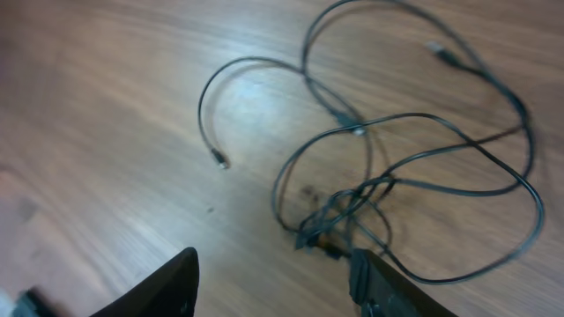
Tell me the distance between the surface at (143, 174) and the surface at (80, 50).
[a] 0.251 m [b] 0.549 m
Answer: [a]
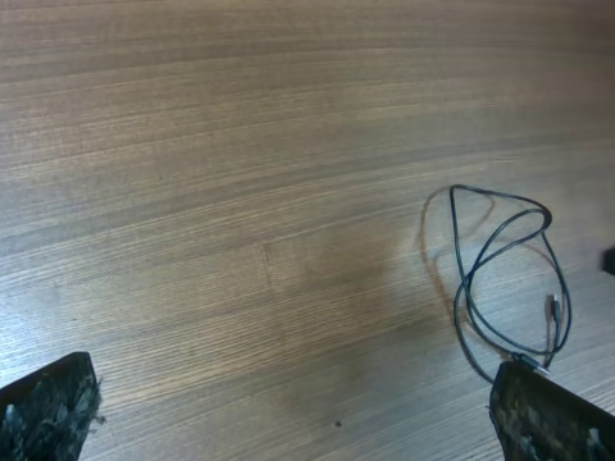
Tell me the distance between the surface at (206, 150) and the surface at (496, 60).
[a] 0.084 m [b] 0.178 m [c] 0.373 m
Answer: [c]
